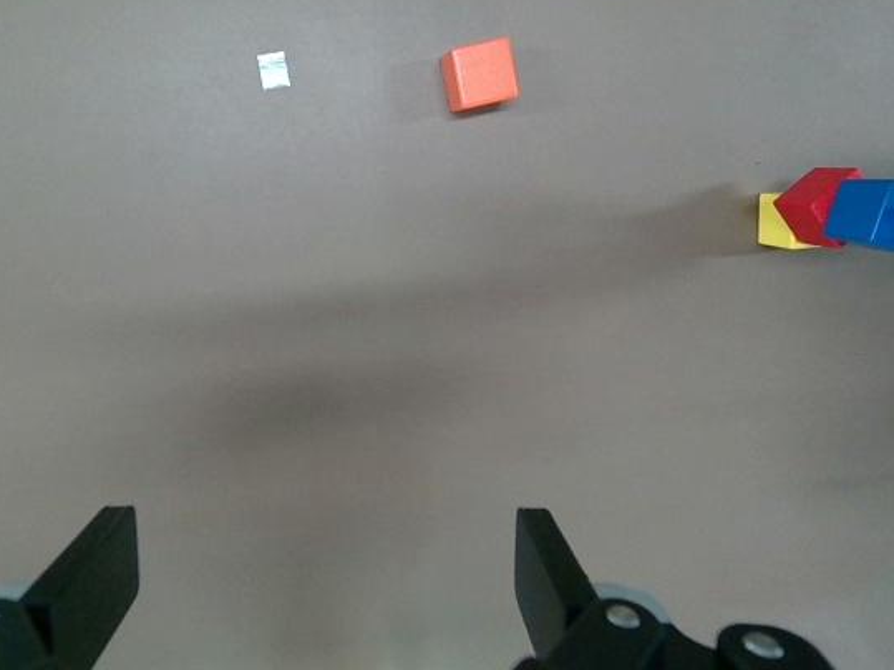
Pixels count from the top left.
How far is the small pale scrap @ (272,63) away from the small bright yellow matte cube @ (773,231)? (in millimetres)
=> 496 millimetres
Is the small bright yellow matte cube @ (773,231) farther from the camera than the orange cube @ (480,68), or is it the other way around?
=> the small bright yellow matte cube
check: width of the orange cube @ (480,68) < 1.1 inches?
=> no
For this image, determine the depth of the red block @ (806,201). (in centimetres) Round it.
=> 55 centimetres
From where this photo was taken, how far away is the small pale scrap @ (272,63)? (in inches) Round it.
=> 22 inches
